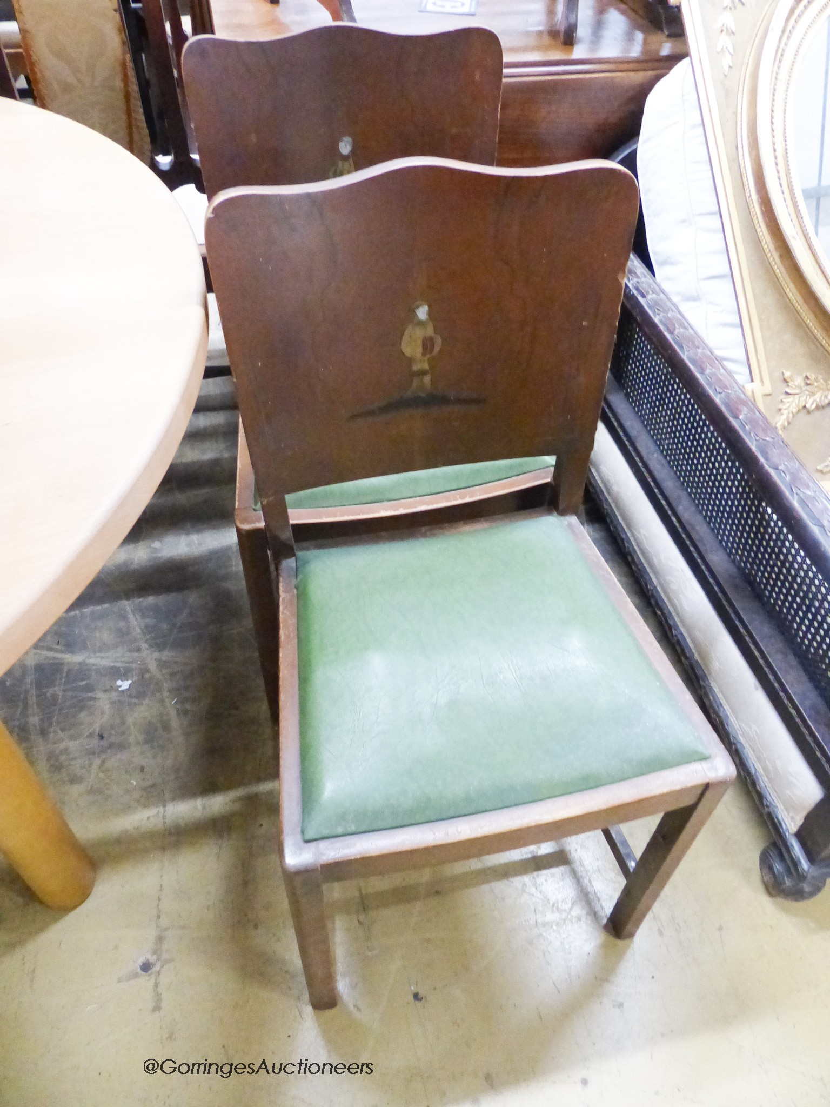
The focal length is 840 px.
[INFO] dist the wooden chair back in background @ 340,101 to the chair seat cushion @ 469,678: 75 cm
[INFO] dist the chair back panel @ 422,318 to the cream upholstered cushion @ 688,217: 71 cm
[INFO] dist the spot at pixel 329,586 to the spot at pixel 282,377: 24 cm
[INFO] dist the spot at pixel 458,915 to the spot at pixel 829,617: 62 cm
